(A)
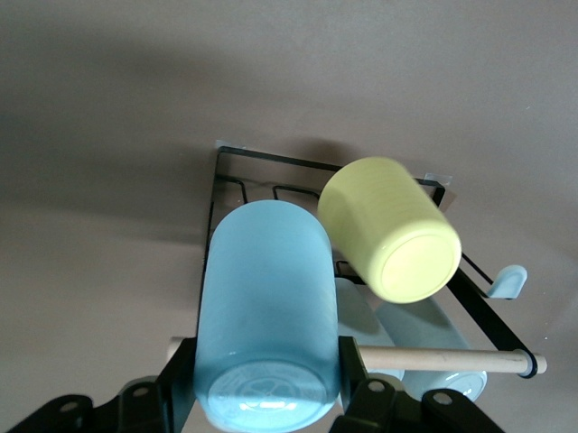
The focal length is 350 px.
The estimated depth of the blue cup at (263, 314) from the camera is 12.7 cm.
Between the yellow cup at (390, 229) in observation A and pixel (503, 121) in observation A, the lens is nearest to the yellow cup at (390, 229) in observation A.
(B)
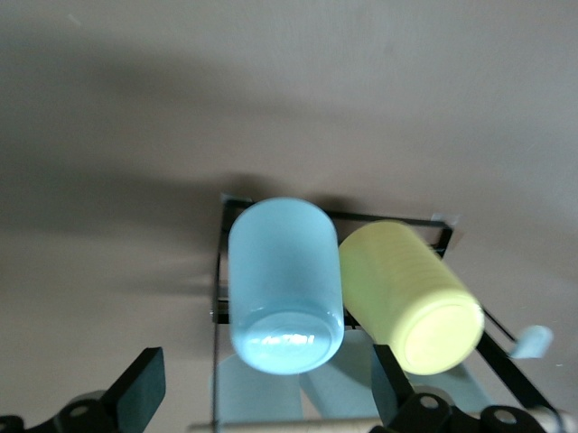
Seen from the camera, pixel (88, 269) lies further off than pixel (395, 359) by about 18.2 cm.
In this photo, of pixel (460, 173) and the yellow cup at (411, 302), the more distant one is pixel (460, 173).
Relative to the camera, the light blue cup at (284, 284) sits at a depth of 18.1 cm.
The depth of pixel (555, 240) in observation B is 40.5 cm.
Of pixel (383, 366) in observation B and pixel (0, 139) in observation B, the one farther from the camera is pixel (0, 139) in observation B.
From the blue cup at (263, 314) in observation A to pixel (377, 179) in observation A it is 12.8 cm.
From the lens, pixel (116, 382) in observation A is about 43.2 cm away.
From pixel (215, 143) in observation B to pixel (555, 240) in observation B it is 39.9 cm.
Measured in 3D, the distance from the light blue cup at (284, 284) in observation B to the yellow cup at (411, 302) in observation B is 7.0 cm.
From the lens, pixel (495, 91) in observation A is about 32.6 cm away.
